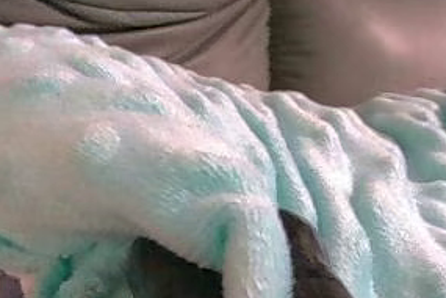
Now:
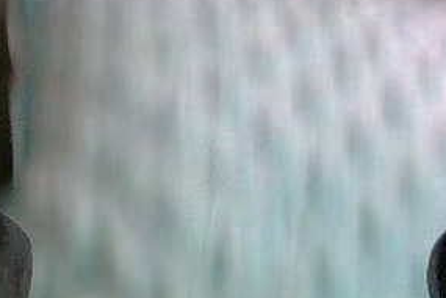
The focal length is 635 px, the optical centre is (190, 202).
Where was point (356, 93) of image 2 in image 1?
out of view
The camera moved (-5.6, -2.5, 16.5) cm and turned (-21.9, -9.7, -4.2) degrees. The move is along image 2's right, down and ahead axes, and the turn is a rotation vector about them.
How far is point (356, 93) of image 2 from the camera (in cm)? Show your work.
In image 1: out of view, so can't triangulate
Depth ≈ 19.6 cm
